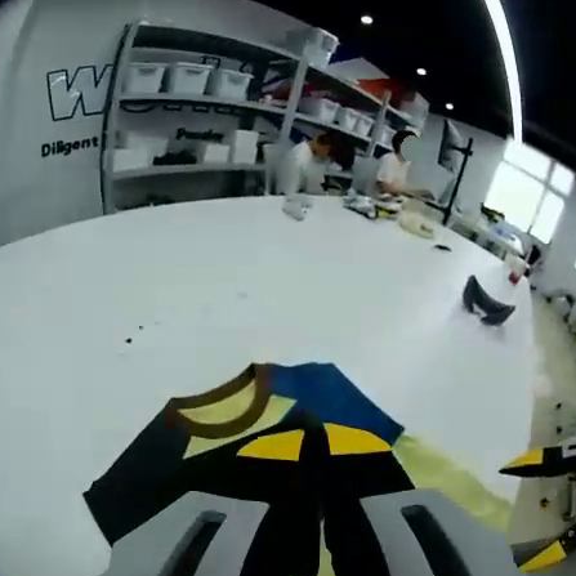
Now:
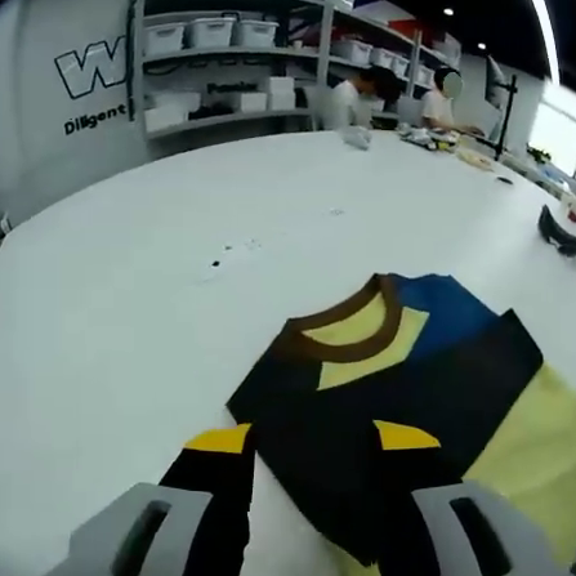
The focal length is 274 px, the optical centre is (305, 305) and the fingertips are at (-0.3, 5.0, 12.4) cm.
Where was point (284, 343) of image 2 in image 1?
[163, 418]
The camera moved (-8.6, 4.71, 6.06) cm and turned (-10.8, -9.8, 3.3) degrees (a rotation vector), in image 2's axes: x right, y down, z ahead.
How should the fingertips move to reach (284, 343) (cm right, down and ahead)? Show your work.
In image 1: (163, 418)
Lens distortion: too large to triangulate
Depth ≈ 24.7 cm
Right of the camera = (x - centre x) * depth / focal length = (284 - 305) * 24.7 / 274 = -1.9 cm
Down from the camera = (y - centre y) * depth / focal length = (343 - 305) * 24.7 / 274 = 3.4 cm
From the fingertips = (right, down, depth) - fingertips = (-1.9, 3.4, 24.7) - (-0.3, 5.0, 12.4) = (-1.6, -1.6, 12.3) cm
Is that point where the fingertips would close? no
